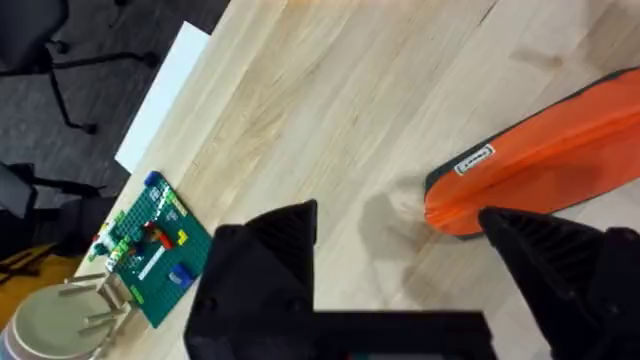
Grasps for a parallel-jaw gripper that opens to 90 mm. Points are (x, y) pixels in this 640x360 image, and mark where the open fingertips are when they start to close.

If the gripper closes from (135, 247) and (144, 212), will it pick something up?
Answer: No

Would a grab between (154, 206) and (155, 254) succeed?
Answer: Yes

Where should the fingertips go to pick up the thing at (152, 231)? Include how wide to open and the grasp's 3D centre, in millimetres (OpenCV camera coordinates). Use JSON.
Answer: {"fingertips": [[153, 247], [158, 219]], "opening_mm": 40, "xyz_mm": [-230, 71, 521]}

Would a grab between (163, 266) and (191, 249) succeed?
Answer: No

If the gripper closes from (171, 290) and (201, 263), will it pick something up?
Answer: Yes

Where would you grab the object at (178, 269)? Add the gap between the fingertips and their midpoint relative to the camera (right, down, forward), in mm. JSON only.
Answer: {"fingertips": [[172, 292], [195, 256]], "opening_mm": 66, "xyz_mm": [-187, 129, 512]}

